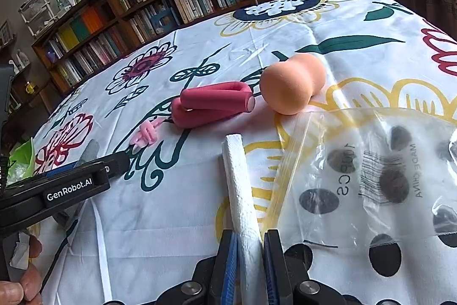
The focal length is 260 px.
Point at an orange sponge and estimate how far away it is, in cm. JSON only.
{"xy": [290, 86], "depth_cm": 16.6}
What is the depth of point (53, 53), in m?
1.43
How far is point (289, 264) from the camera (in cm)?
9.6
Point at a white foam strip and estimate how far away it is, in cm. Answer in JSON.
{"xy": [240, 176], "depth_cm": 15.3}
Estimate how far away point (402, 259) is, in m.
0.10
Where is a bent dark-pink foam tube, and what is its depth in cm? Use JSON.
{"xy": [208, 104], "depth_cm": 19.5}
